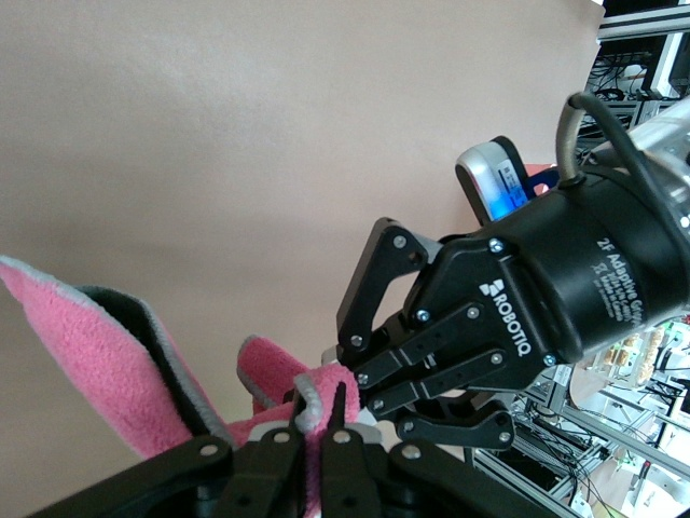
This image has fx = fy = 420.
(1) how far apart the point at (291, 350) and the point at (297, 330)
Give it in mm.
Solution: 30 mm.
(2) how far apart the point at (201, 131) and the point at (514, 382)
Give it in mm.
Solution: 409 mm.
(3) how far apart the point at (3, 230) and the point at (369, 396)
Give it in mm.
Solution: 380 mm.
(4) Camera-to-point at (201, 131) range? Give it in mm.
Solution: 457 mm.
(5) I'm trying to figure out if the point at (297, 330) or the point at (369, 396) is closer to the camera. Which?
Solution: The point at (369, 396).
